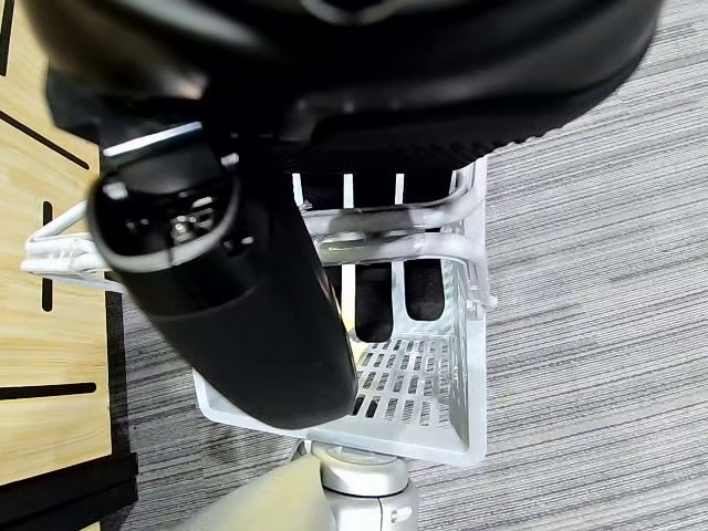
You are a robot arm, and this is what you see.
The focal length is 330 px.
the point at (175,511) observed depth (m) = 0.59
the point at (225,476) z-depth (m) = 0.59
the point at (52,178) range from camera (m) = 0.59
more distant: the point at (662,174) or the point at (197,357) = point at (662,174)
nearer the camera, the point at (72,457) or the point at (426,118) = point at (426,118)
